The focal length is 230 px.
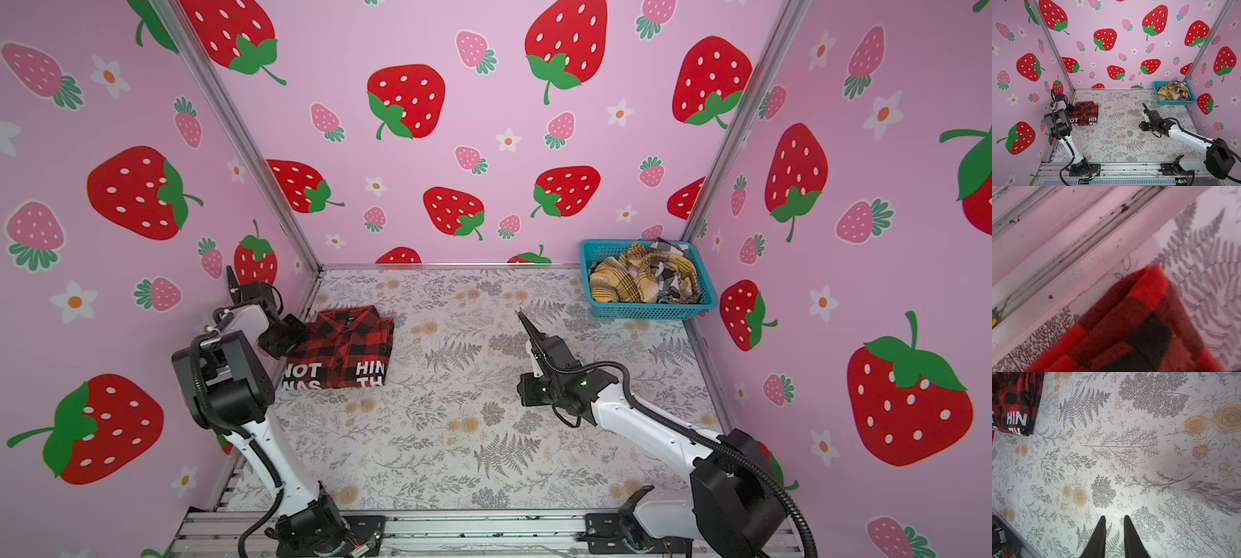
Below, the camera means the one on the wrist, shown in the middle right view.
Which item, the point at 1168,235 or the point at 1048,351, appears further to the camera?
the point at 1168,235

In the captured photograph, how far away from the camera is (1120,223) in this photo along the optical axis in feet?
0.413

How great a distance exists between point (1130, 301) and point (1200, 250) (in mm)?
59

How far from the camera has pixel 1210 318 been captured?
0.499 feet

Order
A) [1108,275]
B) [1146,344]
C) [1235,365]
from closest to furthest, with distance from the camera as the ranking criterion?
[1146,344], [1108,275], [1235,365]

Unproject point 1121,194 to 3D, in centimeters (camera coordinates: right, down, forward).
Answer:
(0.0, -3.8, 12.6)

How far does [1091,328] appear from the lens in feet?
0.379

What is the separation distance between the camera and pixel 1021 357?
0.330 ft

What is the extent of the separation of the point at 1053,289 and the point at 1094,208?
4.3 centimetres

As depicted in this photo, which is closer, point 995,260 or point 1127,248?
point 995,260

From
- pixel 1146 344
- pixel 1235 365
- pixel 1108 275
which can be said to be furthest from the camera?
pixel 1235 365

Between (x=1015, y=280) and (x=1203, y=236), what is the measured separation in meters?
0.105

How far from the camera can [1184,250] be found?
14.3 cm

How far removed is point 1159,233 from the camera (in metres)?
0.135

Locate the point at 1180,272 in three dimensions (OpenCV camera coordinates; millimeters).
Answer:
(33, -2, 142)

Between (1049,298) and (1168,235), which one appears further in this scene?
(1168,235)

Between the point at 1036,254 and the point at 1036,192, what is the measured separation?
28mm

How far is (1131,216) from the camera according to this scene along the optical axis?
0.128 m

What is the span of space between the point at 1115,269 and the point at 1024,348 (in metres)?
0.060

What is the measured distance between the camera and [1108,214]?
0.402ft

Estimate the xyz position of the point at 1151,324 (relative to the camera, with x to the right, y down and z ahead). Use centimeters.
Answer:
(1.4, 1.9, 10.5)

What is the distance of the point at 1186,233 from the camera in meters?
0.142
